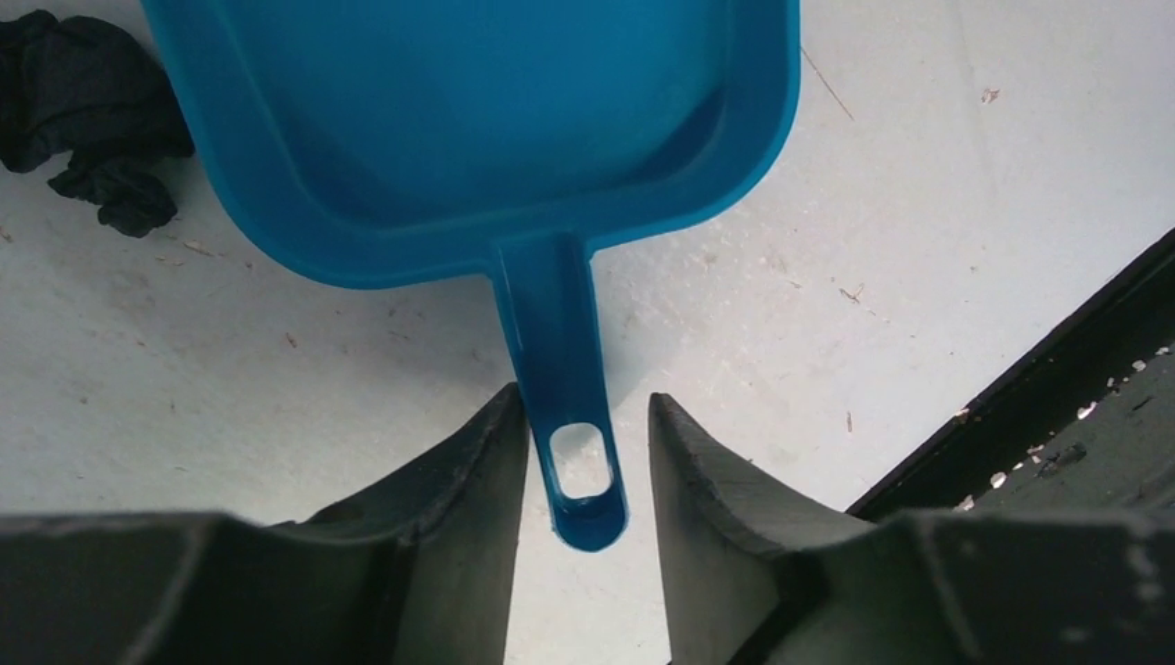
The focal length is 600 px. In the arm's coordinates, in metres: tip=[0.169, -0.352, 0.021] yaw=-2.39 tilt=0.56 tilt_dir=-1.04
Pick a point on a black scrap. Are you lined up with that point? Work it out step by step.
Black scrap: pixel (87, 97)
Going straight down, the gripper lands at: (584, 405)
Error right in the picture ≈ -0.095 m
Error up in the picture ≈ 0.072 m
Picture right, in the arm's axes = (cos(yaw), sin(yaw)) = (cos(-2.39), sin(-2.39)) = (-0.731, -0.683)
Picture up, in the arm's axes = (-sin(yaw), cos(yaw)) = (0.683, -0.731)
Move = error right × picture right + error up × picture up = -0.095 × (-0.731, -0.683) + 0.072 × (0.683, -0.731) = (0.119, 0.012) m
New position = tip + move = (0.169, -0.352) + (0.119, 0.012) = (0.288, -0.340) m
Length of the move = √(0.119² + 0.012²) = 0.120 m
Lined up (within 0.02 m)? 0.120 ≥ 0.02, so no
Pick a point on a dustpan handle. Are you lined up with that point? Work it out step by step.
Dustpan handle: pixel (545, 291)
Going straight down, the gripper lands at: (584, 405)
Error right in the picture ≈ -0.010 m
Error up in the picture ≈ 0.032 m
Picture right, in the arm's axes = (cos(yaw), sin(yaw)) = (cos(-2.39), sin(-2.39)) = (-0.731, -0.683)
Picture up, in the arm's axes = (-sin(yaw), cos(yaw)) = (0.683, -0.731)
Move = error right × picture right + error up × picture up = -0.010 × (-0.731, -0.683) + 0.032 × (0.683, -0.731) = (0.029, -0.017) m
New position = tip + move = (0.169, -0.352) + (0.029, -0.017) = (0.198, -0.369) m
Length of the move = √(0.029² + (-0.017)²) = 0.034 m
Lined up (within 0.02 m)? 0.034 ≥ 0.02, so no
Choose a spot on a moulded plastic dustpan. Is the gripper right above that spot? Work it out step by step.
Moulded plastic dustpan: pixel (442, 137)
Going straight down, the gripper lands at: (584, 405)
Error right in the picture ≈ -0.030 m
Error up in the picture ≈ 0.064 m
Picture right, in the arm's axes = (cos(yaw), sin(yaw)) = (cos(-2.39), sin(-2.39)) = (-0.731, -0.683)
Picture up, in the arm's axes = (-sin(yaw), cos(yaw)) = (0.683, -0.731)
Move = error right × picture right + error up × picture up = -0.030 × (-0.731, -0.683) + 0.064 × (0.683, -0.731) = (0.066, -0.026) m
New position = tip + move = (0.169, -0.352) + (0.066, -0.026) = (0.235, -0.378) m
Length of the move = √(0.066² + (-0.026)²) = 0.071 m
Lined up (within 0.02 m)? 0.071 ≥ 0.02, so no
